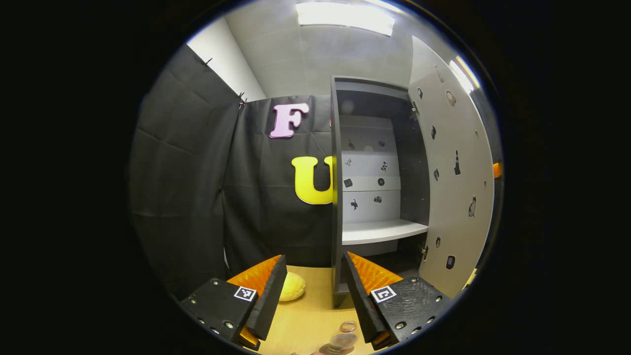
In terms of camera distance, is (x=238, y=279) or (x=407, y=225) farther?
(x=407, y=225)

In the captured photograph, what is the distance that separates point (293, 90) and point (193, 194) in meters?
2.700

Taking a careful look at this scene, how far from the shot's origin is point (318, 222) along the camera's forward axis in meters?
0.871

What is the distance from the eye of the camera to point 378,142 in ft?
2.421

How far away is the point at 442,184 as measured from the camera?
375 millimetres

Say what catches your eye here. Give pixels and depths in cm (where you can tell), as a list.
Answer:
- bare shelf (381,230): 49.3 cm
- cabinet (380,197): 69.7 cm
- yellow cushion (292,286): 46.8 cm
- table (311,315)
- bottle (342,339)

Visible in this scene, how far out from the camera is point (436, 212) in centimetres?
39.6

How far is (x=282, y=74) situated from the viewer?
2.056m

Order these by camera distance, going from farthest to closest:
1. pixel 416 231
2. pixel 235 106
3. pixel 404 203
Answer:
pixel 235 106
pixel 404 203
pixel 416 231

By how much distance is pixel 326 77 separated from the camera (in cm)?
209.6

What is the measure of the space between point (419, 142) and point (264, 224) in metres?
0.947

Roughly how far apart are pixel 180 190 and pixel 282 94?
2815 mm

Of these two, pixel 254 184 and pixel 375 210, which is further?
pixel 254 184

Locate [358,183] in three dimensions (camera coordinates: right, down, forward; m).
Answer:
(0.206, 0.025, 0.712)

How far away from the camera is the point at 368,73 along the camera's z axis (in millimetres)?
1837

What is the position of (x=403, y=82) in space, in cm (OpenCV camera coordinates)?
(150.1, -183.6, 181.3)

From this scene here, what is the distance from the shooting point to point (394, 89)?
50.3 centimetres

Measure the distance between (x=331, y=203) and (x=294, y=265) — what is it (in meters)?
0.511
